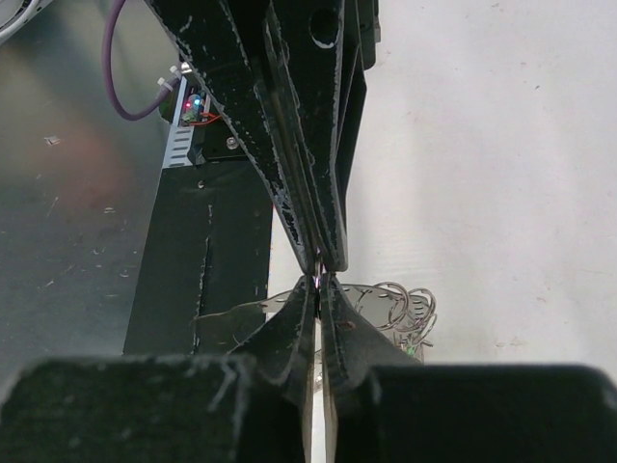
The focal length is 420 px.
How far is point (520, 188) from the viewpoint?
37.3 cm

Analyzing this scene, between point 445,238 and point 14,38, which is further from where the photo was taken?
point 14,38

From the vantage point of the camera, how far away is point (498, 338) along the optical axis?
0.32 metres

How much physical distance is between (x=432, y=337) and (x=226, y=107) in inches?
10.69

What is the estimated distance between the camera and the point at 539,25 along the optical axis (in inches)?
17.97

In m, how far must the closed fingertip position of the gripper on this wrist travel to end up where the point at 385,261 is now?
0.23

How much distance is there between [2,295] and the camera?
1.388 ft

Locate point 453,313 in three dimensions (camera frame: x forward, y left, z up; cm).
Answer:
(33.5, -11.9, -6.7)

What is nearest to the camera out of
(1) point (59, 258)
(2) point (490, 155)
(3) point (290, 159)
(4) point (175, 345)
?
(3) point (290, 159)

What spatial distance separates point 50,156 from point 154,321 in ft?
0.86

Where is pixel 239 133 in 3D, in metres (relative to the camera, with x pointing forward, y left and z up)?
(0.124, 0.020, 0.029)

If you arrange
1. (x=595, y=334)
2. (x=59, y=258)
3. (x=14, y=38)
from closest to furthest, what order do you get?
(x=595, y=334) → (x=59, y=258) → (x=14, y=38)

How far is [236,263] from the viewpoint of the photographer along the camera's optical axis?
1.284 feet

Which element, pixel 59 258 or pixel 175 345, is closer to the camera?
pixel 175 345

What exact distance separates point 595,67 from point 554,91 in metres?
0.05

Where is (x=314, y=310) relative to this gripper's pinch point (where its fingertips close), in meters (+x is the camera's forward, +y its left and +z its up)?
(-0.038, 0.002, -0.002)

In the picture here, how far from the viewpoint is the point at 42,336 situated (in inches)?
15.53

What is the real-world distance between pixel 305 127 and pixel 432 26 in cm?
44.5

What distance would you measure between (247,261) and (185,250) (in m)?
0.07

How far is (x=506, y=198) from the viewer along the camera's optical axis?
0.37m

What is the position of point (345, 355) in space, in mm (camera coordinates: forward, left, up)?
(79, -7, -24)

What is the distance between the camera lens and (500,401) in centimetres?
3.0

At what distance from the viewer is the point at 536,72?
1.406 ft

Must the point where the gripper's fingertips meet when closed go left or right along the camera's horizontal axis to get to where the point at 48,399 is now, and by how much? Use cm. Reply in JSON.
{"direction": "left", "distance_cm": 2.4}

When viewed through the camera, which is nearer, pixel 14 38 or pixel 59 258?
pixel 59 258

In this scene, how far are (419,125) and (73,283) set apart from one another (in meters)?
0.38

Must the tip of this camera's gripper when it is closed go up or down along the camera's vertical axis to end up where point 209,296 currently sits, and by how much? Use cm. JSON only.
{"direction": "down", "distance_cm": 4.0}
